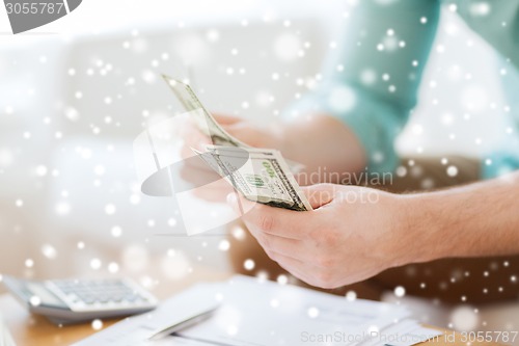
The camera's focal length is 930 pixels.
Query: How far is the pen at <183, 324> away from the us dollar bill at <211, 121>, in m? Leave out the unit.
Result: 0.194
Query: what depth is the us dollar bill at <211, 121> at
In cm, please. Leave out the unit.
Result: 84.9
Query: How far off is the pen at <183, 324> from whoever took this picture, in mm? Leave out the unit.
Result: 877
